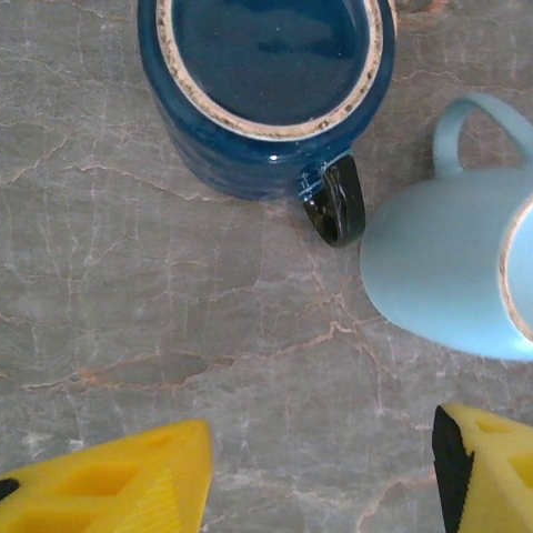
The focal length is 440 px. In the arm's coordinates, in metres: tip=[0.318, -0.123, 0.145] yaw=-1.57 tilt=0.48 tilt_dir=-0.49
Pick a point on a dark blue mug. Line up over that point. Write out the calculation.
Dark blue mug: at (265, 89)
Going straight down, the gripper lands at: (261, 328)
Offset right in the picture: about -0.006 m
Offset up in the picture: about 0.088 m
Picture right, in the arm's axes = (cos(yaw), sin(yaw)) = (cos(-1.57), sin(-1.57)) = (0.001, -1.000)
Picture up, in the arm's axes = (-sin(yaw), cos(yaw)) = (1.000, 0.001)
Move = offset right * picture right + offset up * picture up = -0.006 * (0.001, -1.000) + 0.088 * (1.000, 0.001) = (0.088, 0.006) m
New position = tip + move = (0.318, -0.123) + (0.088, 0.006) = (0.406, -0.117) m
Distance to move = sqrt(0.088^2 + 0.006^2) = 0.088 m
Lined up already (within 0.02 m)? 0.088 >= 0.02, so no
